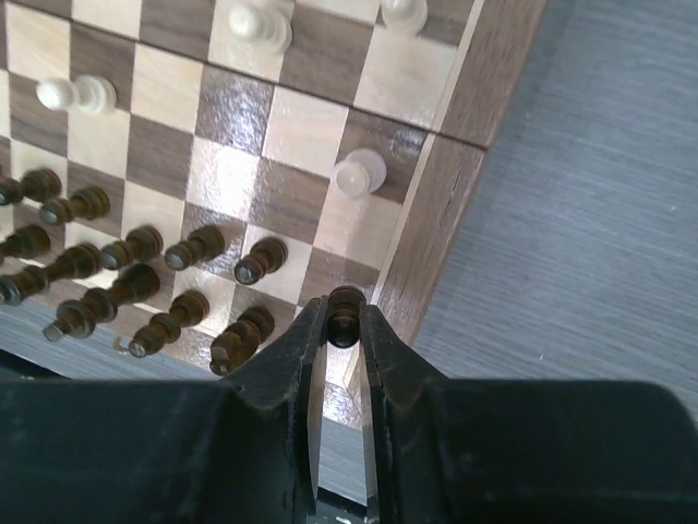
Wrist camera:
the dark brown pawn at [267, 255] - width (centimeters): 1
